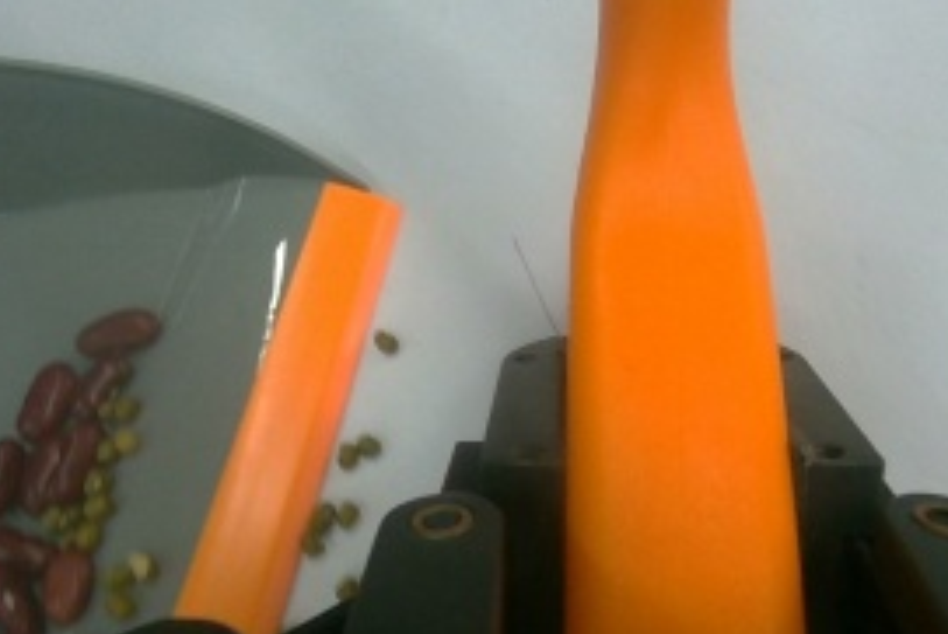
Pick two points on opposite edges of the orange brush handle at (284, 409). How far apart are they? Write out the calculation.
Physical span ≈ 1.7 cm
Opposite edges: (251, 398), (337, 428)
Span in the image = √((337 - 251)² + (428 - 398)²) = 91 px
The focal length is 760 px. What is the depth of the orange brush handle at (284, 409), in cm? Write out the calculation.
Depth = focal length · physical span / span in the image = 760 · 1.7 / 91 = 14.2 cm
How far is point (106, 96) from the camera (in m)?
0.162
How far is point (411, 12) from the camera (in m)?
0.190
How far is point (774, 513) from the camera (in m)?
0.075
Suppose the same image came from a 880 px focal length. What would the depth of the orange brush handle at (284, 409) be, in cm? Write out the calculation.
Depth = focal length · physical span / span in the image = 880 · 1.7 / 91 = 16.4 cm
